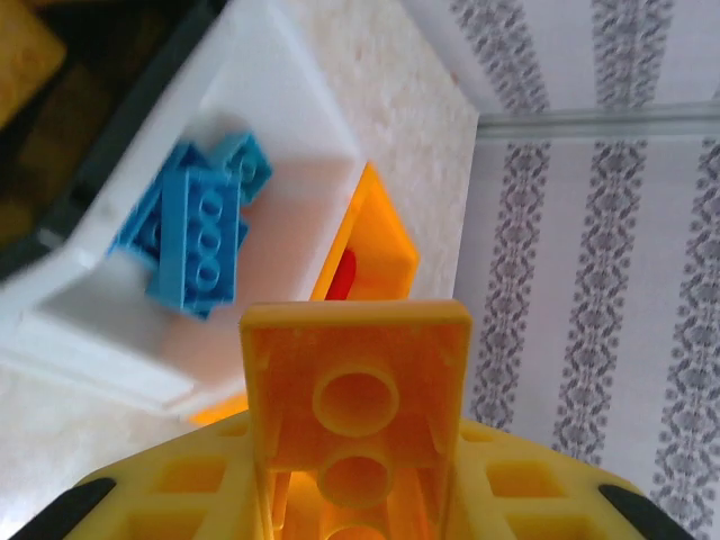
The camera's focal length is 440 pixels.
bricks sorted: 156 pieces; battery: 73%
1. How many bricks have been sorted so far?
156 pieces have been sorted so far.
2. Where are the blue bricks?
in the white container
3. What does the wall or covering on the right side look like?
pale with grey patterned stripes
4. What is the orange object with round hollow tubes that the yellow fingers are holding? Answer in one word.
brick
5. What's the distance to the orange-yellow lego @ (358, 384) from the camera position? Tell me briefly.
0.068 m.
6. Find out if the white container @ (282, 101) is farther than 0.11 m from the camera
yes
